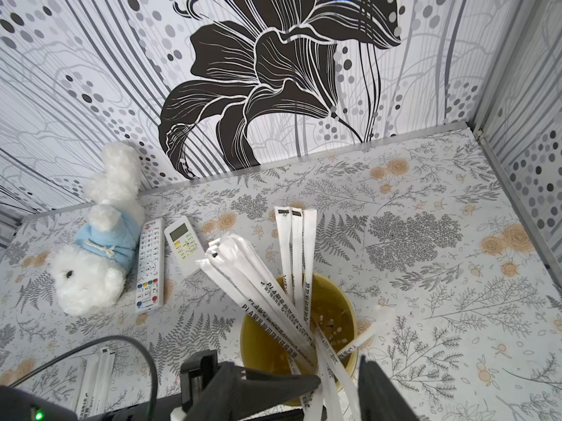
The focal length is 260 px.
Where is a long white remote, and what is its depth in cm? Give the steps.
Location: (151, 252)
Edges: (149, 309), (152, 220)
Span in pixels = sqrt((152 - 149)^2 + (309 - 220)^2) = 89 px
Physical span: about 17.5 cm
Distance = focal length * physical span / span in pixels = 260 * 17.5 / 89 = 51.1 cm
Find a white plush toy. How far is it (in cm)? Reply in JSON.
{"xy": [90, 264], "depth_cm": 43.7}
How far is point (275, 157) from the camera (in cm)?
59.5
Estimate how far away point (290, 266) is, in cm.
24.6
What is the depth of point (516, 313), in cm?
34.6
